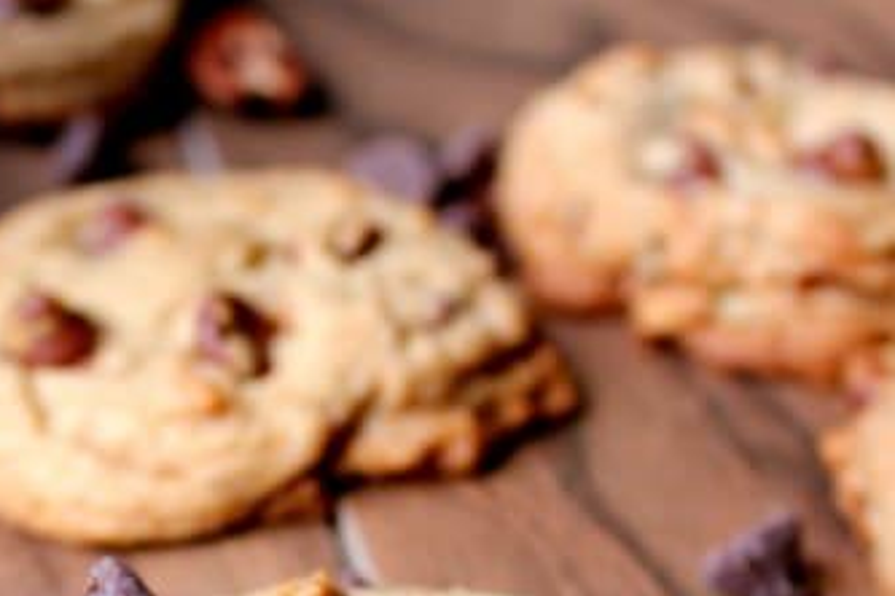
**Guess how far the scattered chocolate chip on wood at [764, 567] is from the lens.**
32.5 centimeters

